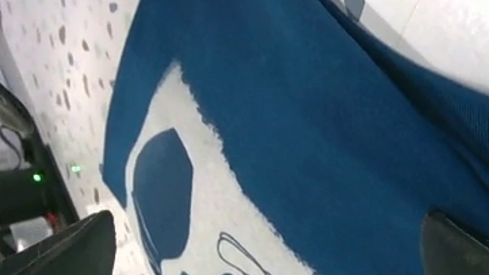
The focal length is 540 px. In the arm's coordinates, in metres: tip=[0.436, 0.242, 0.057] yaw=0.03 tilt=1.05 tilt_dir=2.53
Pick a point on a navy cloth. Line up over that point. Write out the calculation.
Navy cloth: pixel (350, 140)
Where the gripper would land: (353, 198)
Error right in the picture ≈ -0.001 m
Error up in the picture ≈ 0.019 m
Picture right, in the arm's axes = (cos(yaw), sin(yaw)) = (cos(0.03), sin(0.03)) = (1.000, 0.030)
Picture up, in the arm's axes = (-sin(yaw), cos(yaw)) = (-0.030, 1.000)
Move = error right × picture right + error up × picture up = -0.001 × (1.000, 0.030) + 0.019 × (-0.030, 1.000) = (-0.002, 0.019) m
Goal = tip + move = (0.436, 0.242) + (-0.002, 0.019) = (0.434, 0.261) m
Distance to move = √((-0.002)² + 0.019²) = 0.019 m
Lined up to begin with (within 0.02 m)? 0.019 < 0.02, so yes
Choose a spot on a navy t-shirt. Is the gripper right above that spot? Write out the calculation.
Navy t-shirt: pixel (281, 152)
Where the gripper would land: (353, 198)
Error right in the picture ≈ -0.031 m
Error up in the picture ≈ 0.008 m
Picture right, in the arm's axes = (cos(yaw), sin(yaw)) = (cos(0.03), sin(0.03)) = (1.000, 0.030)
Picture up, in the arm's axes = (-sin(yaw), cos(yaw)) = (-0.030, 1.000)
Move = error right × picture right + error up × picture up = -0.031 × (1.000, 0.030) + 0.008 × (-0.030, 1.000) = (-0.031, 0.007) m
Goal = tip + move = (0.436, 0.242) + (-0.031, 0.007) = (0.405, 0.249) m
Distance to move = √((-0.031)² + 0.007²) = 0.032 m
Lined up (within 0.02 m)? 0.032 ≥ 0.02, so no
